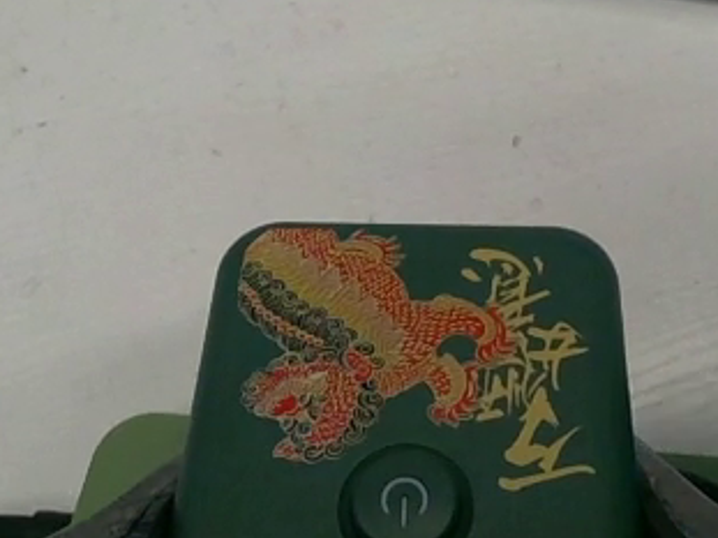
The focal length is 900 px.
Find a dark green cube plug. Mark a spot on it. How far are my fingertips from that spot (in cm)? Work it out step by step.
Where the fingertips would meet: at (424, 454), depth ~ 14.8 cm
Dark green cube plug: at (409, 504), depth ~ 10.4 cm
Forward = object depth - fingertip depth = 10.4 - 14.8 = -4.4 cm
Right of the fingertips ~ 0.1 cm
Down from the fingertips ~ -0.2 cm
Total distance = sqrt(forward**2 + right**2 + down**2) = sqrt((-4.4)**2 + 0.1**2 + (-0.2)**2) = 4.4 cm
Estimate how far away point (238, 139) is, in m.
0.230
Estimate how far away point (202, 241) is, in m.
0.219
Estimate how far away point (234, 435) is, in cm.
10.9
